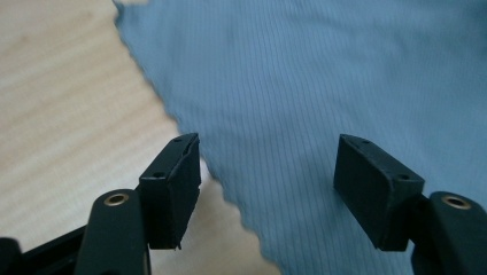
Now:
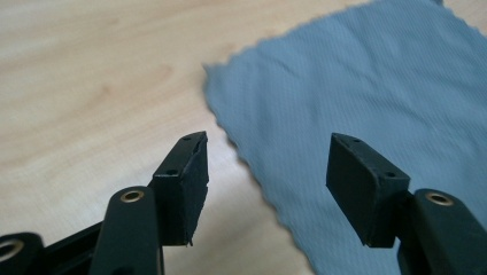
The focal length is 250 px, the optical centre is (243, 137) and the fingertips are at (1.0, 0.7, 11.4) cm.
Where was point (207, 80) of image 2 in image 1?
[117, 14]
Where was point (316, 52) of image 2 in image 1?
out of view
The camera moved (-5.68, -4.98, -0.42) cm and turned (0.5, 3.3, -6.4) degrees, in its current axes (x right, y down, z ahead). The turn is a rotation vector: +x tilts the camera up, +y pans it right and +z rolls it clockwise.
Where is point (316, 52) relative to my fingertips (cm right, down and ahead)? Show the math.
Match in image 1: out of view, so can't triangulate
Depth by eye ~ 19.1 cm
Right of the camera = (x - centre x) * depth / focal length = (316 - 243) * 19.1 / 250 = 5.6 cm
Down from the camera = (y - centre y) * depth / focal length = (52 - 137) * 19.1 / 250 = -6.5 cm
From the fingertips = (right, down, depth) - fingertips = (5.6, -6.5, 19.1) - (1.0, 0.7, 11.4) = (4.6, -7.2, 7.7) cm
Would closing now pinch that exact spot? no
